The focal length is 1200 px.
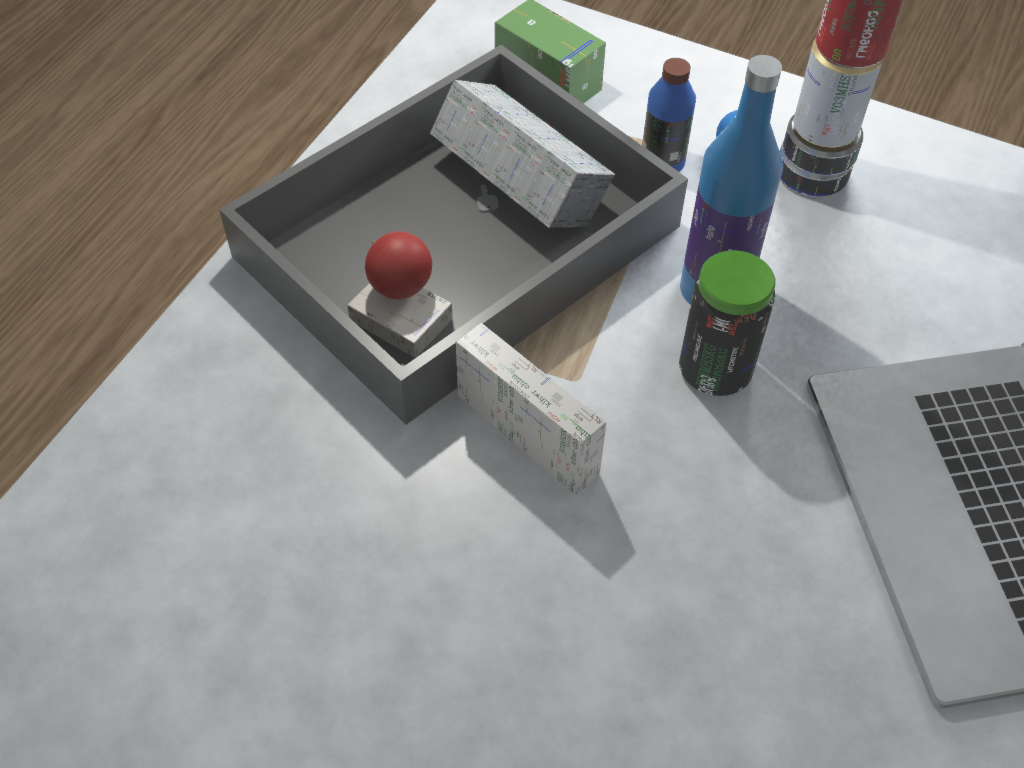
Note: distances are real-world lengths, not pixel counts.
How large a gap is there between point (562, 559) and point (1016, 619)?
40.6cm

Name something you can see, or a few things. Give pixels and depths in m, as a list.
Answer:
- box [554,48]: 1.421 m

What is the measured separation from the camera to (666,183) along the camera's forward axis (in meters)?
1.29

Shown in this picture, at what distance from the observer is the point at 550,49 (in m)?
1.42

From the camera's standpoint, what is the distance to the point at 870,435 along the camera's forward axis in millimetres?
1179

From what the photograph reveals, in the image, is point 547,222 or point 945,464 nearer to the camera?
point 945,464

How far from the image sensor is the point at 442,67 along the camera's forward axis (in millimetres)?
1512

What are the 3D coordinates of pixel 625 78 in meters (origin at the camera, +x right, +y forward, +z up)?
(0.142, 1.503, 0.382)

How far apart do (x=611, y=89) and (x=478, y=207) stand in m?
0.26

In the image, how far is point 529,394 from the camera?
1108mm

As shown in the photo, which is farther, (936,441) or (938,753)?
(936,441)

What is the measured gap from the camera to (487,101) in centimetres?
133.3

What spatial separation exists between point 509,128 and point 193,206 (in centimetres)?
117.8

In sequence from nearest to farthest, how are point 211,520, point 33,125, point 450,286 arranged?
point 211,520 < point 450,286 < point 33,125

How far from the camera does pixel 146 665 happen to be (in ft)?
3.43

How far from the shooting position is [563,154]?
129.4 cm

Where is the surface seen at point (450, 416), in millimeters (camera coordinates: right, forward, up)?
(-61, 1203, -32)

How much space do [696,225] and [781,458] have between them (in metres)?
0.25
